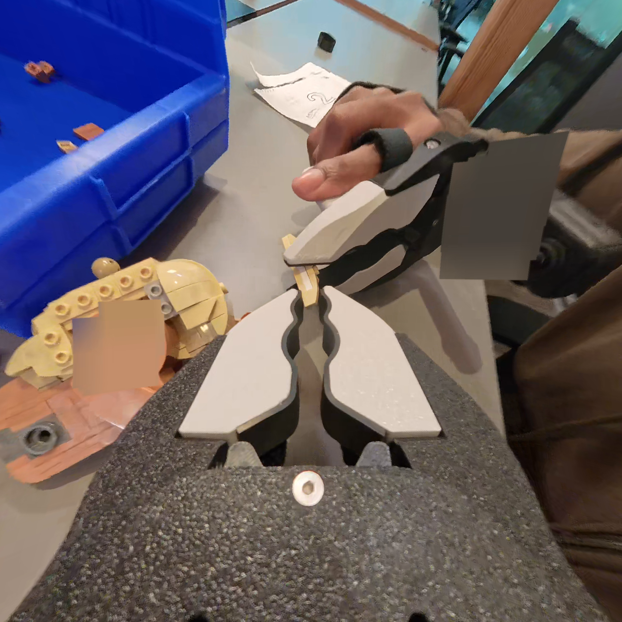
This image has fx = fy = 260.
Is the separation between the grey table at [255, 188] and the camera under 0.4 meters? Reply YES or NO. YES
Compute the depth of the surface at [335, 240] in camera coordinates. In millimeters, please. roughly 125 millimeters
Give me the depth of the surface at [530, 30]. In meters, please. roughly 1.042 meters
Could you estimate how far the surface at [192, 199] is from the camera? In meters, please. roughly 0.225 meters
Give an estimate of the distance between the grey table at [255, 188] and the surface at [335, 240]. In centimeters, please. roughly 17.0 centimeters
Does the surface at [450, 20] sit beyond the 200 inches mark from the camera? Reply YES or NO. NO
